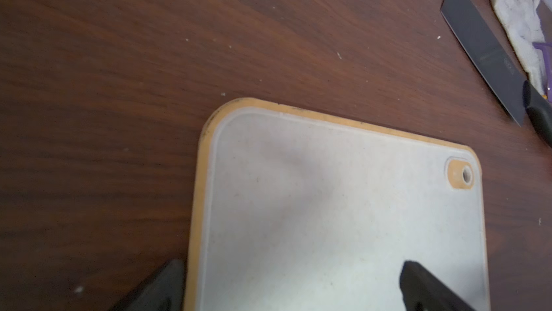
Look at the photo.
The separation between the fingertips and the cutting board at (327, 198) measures 4.7 centimeters.
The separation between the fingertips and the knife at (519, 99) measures 38.6 centimeters.
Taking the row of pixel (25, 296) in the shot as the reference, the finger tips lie above it.
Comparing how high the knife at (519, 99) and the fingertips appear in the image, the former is higher.
